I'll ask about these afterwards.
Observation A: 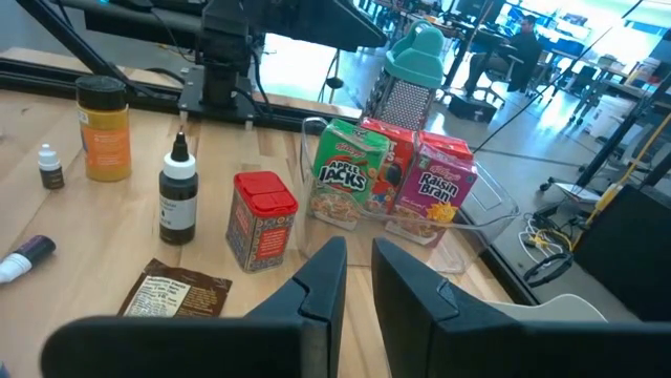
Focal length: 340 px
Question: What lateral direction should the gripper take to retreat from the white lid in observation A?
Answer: Right.

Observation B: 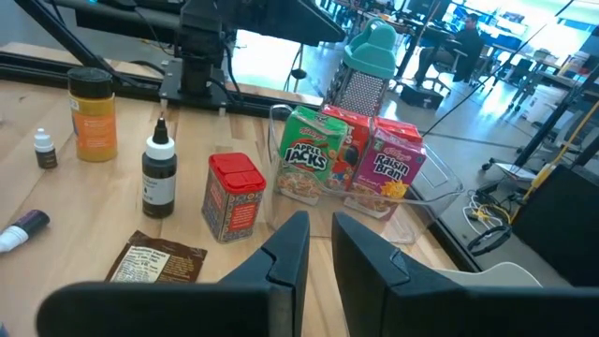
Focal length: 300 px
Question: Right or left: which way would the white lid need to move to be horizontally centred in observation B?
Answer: Right.

